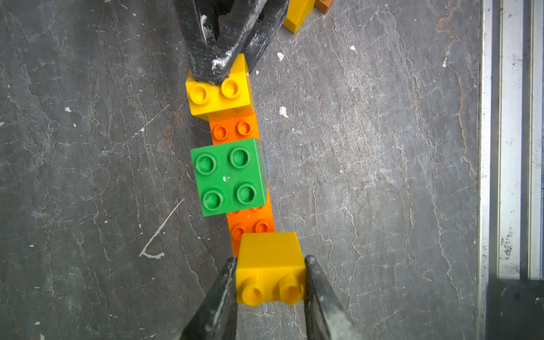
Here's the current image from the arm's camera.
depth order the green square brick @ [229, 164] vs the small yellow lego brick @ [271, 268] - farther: green square brick
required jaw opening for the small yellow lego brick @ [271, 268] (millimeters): 29
